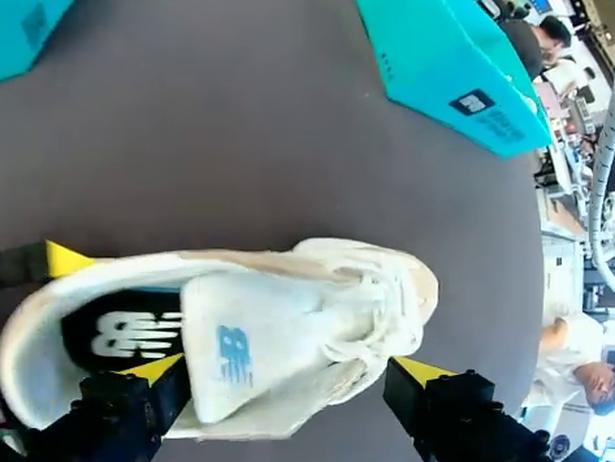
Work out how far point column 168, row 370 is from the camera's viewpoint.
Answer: around 0.082 metres
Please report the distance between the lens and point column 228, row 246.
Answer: around 0.197 metres
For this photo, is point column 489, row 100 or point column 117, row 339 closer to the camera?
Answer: point column 117, row 339
